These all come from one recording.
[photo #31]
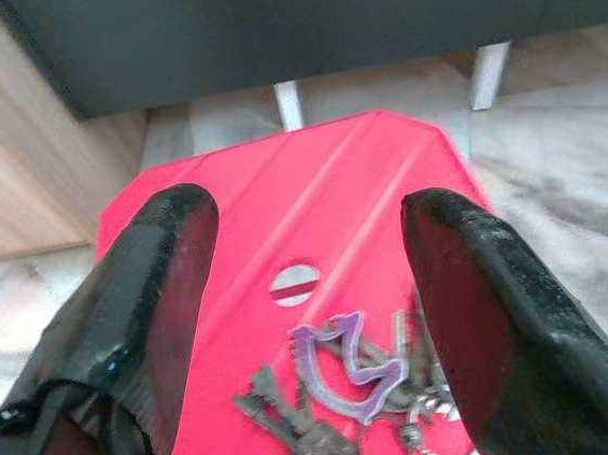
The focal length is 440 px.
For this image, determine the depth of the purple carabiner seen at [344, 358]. around 207 millimeters
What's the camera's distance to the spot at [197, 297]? around 80 millimeters
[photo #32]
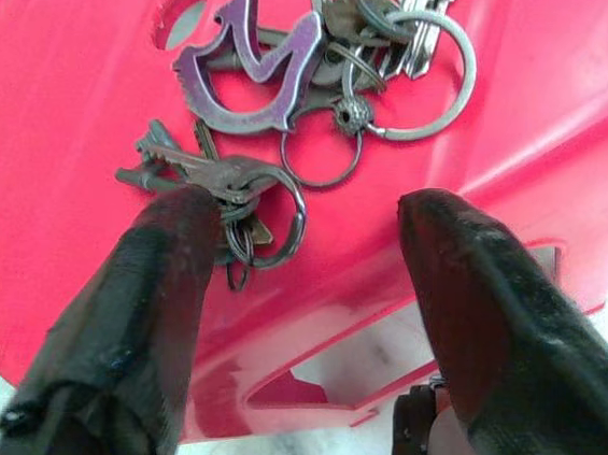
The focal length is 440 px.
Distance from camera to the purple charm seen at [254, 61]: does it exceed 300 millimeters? no
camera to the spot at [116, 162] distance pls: around 166 millimeters
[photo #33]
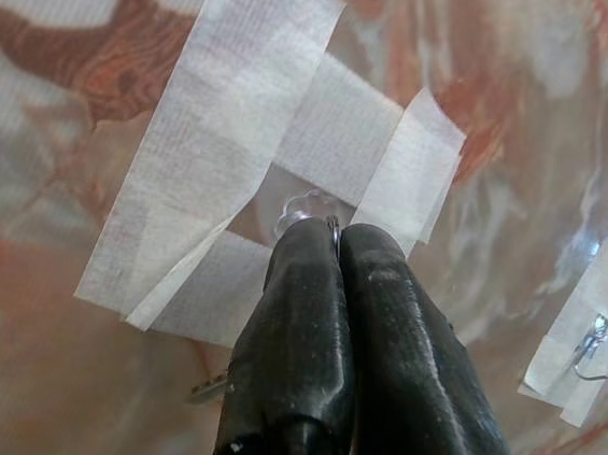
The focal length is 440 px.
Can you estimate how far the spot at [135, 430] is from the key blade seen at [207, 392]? around 23 millimeters
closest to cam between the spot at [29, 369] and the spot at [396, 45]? the spot at [29, 369]
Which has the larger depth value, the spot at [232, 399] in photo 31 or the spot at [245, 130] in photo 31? the spot at [245, 130] in photo 31
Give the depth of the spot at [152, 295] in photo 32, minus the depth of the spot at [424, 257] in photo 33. -105 millimeters
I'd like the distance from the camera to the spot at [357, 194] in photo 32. around 117 millimeters
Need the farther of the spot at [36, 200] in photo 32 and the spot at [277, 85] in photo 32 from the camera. the spot at [36, 200] in photo 32
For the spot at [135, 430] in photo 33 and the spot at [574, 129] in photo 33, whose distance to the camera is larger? the spot at [574, 129] in photo 33
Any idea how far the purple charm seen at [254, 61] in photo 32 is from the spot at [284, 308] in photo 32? around 72 millimeters
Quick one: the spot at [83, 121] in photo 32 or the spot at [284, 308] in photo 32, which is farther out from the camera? the spot at [83, 121] in photo 32
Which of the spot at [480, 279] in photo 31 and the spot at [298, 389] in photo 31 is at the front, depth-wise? the spot at [480, 279] in photo 31
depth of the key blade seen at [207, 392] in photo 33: around 136 millimeters
